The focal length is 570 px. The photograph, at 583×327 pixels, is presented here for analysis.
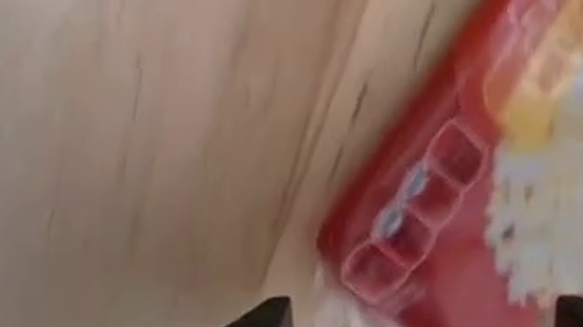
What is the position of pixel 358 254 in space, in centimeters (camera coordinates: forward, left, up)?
(11.8, -1.4, -1.9)

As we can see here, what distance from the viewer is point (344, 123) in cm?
12.1

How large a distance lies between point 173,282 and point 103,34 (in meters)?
0.04

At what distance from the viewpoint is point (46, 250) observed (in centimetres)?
10.0

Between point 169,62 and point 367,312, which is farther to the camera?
point 367,312

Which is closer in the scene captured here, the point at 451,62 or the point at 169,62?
the point at 169,62

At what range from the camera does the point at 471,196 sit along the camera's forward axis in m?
0.12

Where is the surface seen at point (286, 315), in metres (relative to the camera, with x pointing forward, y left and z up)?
(0.097, 0.001, -0.026)

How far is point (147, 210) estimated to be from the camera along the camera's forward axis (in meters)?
0.11

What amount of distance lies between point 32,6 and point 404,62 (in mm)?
70

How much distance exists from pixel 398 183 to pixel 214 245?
4.0 cm

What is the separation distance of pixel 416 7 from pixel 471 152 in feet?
0.11

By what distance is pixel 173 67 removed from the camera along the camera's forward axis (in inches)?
4.18

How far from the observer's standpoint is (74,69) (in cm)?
10.0

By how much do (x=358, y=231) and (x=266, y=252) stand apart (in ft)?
0.06

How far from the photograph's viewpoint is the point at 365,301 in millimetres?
120

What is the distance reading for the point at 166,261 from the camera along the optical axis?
0.11 metres

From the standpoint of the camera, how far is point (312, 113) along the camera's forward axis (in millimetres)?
118

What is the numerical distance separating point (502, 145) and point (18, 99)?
0.312 ft

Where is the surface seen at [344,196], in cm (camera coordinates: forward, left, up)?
(12.3, -1.2, -0.7)
